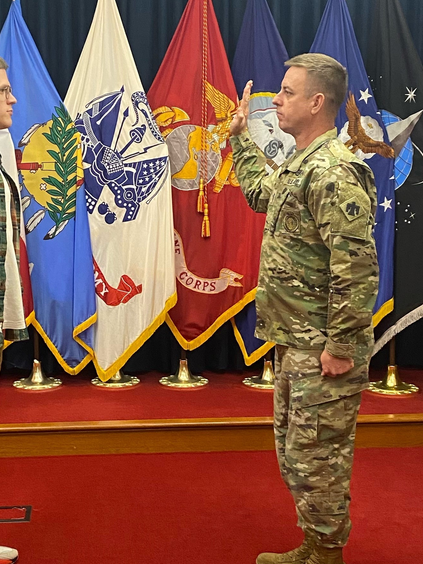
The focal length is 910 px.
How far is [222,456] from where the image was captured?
4.20m

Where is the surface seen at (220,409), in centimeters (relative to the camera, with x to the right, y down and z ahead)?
(4, 62, 444)

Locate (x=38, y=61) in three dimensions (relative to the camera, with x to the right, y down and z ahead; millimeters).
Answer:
(-886, -1135, 4595)

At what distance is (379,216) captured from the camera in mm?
4639

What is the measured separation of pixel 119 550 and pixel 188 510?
452 mm

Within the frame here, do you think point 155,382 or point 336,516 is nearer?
point 336,516

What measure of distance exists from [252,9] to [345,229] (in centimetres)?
252

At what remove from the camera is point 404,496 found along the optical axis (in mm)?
3773

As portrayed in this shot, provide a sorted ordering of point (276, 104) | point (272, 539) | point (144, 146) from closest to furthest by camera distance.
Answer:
point (276, 104), point (272, 539), point (144, 146)

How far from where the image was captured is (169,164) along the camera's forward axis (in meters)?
4.69

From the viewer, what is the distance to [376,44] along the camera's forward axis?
15.4 ft

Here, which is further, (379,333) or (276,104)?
(379,333)

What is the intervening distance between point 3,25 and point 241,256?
176 cm

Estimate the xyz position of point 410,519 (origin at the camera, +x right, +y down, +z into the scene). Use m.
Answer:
(0.75, 0.90, 3.54)

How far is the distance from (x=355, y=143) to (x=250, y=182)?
1.45m

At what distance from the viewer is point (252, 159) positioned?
3.02m

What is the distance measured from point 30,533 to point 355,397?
4.38 ft

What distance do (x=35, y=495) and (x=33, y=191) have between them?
1.65 m

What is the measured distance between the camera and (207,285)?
481 centimetres

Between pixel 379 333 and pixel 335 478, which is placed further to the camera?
pixel 379 333

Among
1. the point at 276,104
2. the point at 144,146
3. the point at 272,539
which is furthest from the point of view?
the point at 144,146

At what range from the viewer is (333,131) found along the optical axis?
112 inches

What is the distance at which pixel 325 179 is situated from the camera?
2635 mm
